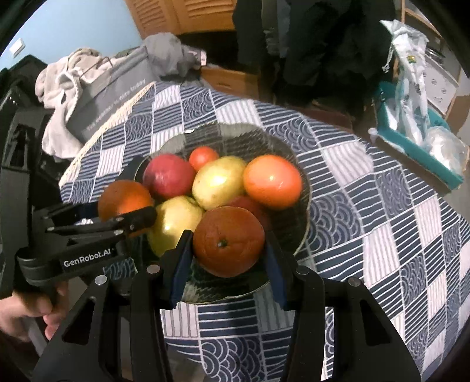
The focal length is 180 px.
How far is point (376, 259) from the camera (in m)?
0.16
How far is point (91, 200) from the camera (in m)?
0.29
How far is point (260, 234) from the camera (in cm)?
10.4
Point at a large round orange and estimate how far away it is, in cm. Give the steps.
Pixel: (271, 179)
Edge pixels: (246, 166), (299, 196)
Apparent size = sqrt((299 - 246)^2 + (196 - 166)^2) = 61 px
Real size ≈ 6.4 cm
Distance = focal length * real size / apparent size = 180 * 6.4 / 61 = 18.9 cm
